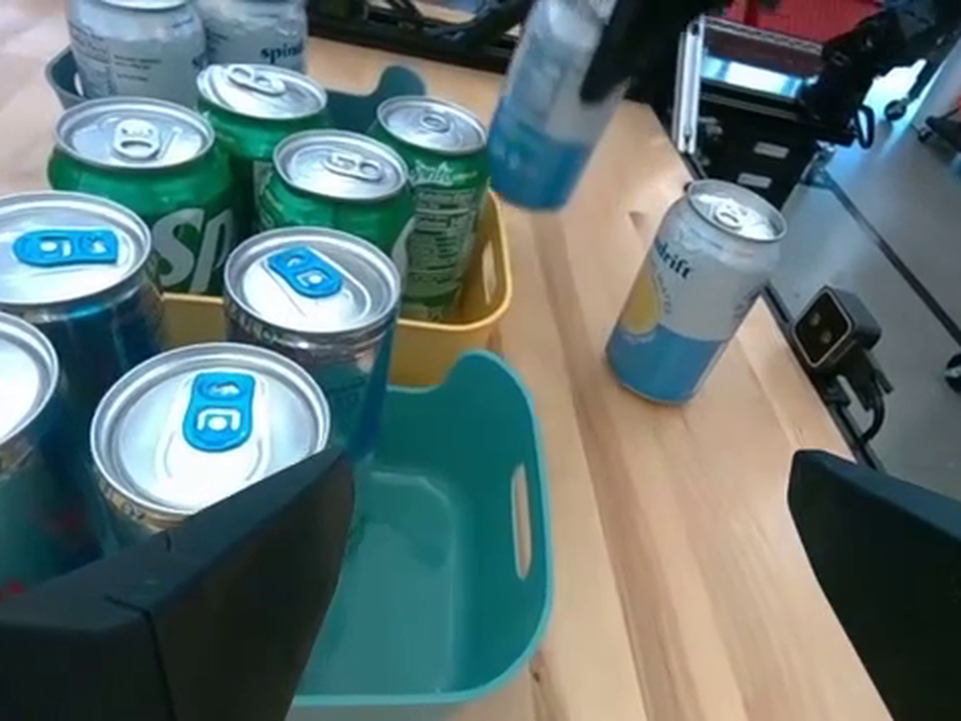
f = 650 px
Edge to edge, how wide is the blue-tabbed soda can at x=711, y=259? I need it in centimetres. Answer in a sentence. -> The estimated width of the blue-tabbed soda can at x=711, y=259 is 6.2 cm.
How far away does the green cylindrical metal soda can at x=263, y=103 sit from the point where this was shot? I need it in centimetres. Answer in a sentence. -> The green cylindrical metal soda can at x=263, y=103 appears at a camera distance of 29.7 cm.
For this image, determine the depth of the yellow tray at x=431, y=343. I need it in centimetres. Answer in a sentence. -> The yellow tray at x=431, y=343 is at a depth of 29.3 cm.
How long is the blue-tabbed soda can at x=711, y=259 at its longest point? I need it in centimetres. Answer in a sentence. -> Along its longest axis, the blue-tabbed soda can at x=711, y=259 measures 13.2 cm.
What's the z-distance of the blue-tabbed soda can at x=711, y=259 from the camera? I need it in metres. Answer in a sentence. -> The blue-tabbed soda can at x=711, y=259 appears at a camera distance of 0.329 m.
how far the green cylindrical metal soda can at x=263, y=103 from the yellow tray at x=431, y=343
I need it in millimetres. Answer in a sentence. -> From the green cylindrical metal soda can at x=263, y=103 to the yellow tray at x=431, y=343 it is 136 mm.
